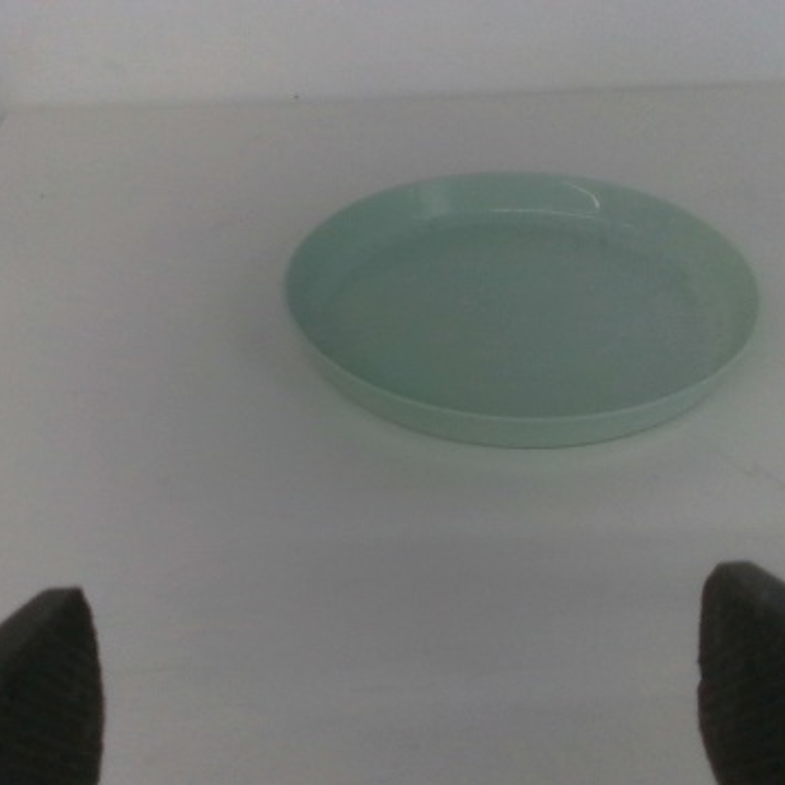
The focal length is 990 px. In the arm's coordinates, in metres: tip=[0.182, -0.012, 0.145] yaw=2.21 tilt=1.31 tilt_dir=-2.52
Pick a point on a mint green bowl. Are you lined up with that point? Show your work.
Mint green bowl: pixel (524, 306)
Where the gripper would land if it went straight down: below the picture
Offset right in the picture ≈ 0.063 m
Offset up in the picture ≈ 0.277 m
Picture right, in the arm's axes = (cos(yaw), sin(yaw)) = (cos(2.21), sin(2.21)) = (-0.597, 0.803)
Picture up, in the arm's axes = (-sin(yaw), cos(yaw)) = (-0.803, -0.597)
Move = offset right · picture right + offset up · picture up = 0.063 · (-0.597, 0.803) + 0.277 · (-0.803, -0.597) = (-0.260, -0.115) m
New position = tip + move = (0.182, -0.012) + (-0.260, -0.115) = (-0.078, -0.127) m
Distance to move = √((-0.260)² + (-0.115)²) = 0.284 m
Lined up (within 0.02 m)? 0.284 ≥ 0.02, so no
